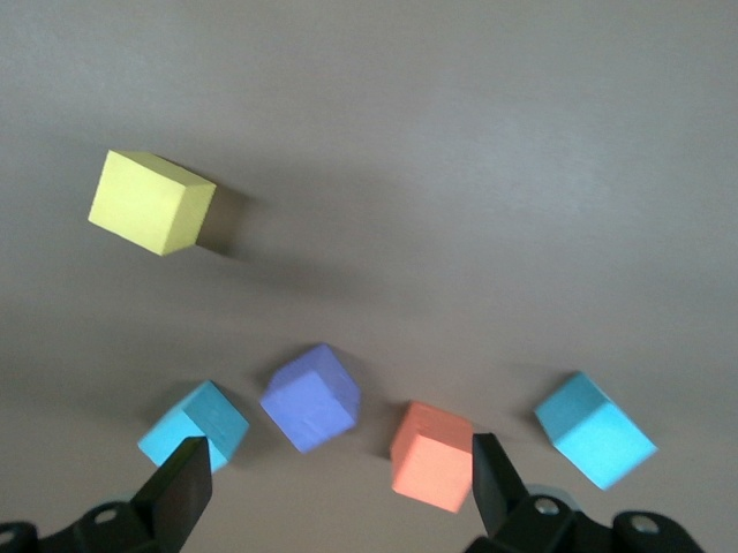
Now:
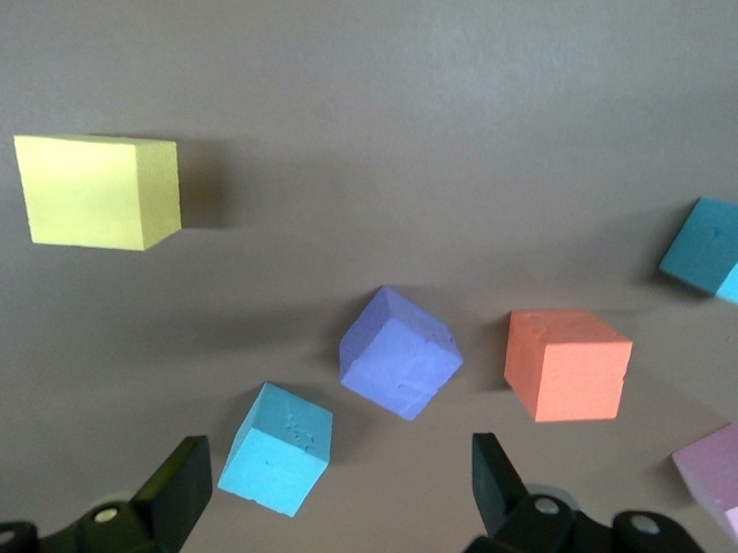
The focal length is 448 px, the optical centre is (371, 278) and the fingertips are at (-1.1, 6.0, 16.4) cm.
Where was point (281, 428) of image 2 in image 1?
[204, 420]
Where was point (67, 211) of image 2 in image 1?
[121, 210]
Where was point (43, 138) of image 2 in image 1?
[128, 159]
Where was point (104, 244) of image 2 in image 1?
[135, 241]
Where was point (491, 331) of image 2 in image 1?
[392, 410]
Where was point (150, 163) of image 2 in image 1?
[191, 198]
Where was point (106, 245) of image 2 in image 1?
[136, 242]
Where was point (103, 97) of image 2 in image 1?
[179, 136]
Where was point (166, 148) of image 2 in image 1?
[207, 189]
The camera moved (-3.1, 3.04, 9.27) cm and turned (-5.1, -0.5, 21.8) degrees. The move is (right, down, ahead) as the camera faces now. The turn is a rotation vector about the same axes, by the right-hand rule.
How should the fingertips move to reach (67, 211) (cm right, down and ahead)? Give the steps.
Match in image 1: (121, 210)
Lens distortion: small
Without the rotation = (121, 210) rotated by (5.1, 0.5, -21.8) degrees = (109, 268)
Disparity in y = 268 − 211 = 57 px
Pixels from centre = 268 − 278 = -10 px
Depth = (focal length × move down − pixels from centre × move ahead) / disparity = (448 × 3.04 − (-10) × 9.27) / 57 = (1361.92 − (-92.7)) / 57 = 1454.62 / 57 = 25.5 cm
Right of the camera ≈ -17.6 cm
Down from the camera ≈ -3.8 cm
From the fingertips = (right, down, depth) − fingertips = (-17.6, -3.8, 25.5) − (-1.1, 6.0, 16.4) = (-16.5, -9.8, 9.1) cm
Between the fingers? no
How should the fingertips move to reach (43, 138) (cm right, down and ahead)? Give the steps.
Match in image 1: (128, 159)
Lens distortion: small
Without the rotation = (128, 159) rotated by (5.1, 0.5, -21.8) degrees = (94, 218)
Disparity in y = 218 − 138 = 80 px
Pixels from centre = 218 − 278 = -60 px
Depth = (focal length × move down − pixels from centre × move ahead) / disparity = (448 × 3.04 − (-60) × 9.27) / 80 = (1361.92 − (-556.2)) / 80 = 1918.12 / 80 = 24.0 cm
Right of the camera ≈ -17.8 cm
Down from the camera ≈ -7.6 cm
From the fingertips = (right, down, depth) − fingertips = (-17.8, -7.6, 24.0) − (-1.1, 6.0, 16.4) = (-16.7, -13.6, 7.6) cm
Between the fingers? no
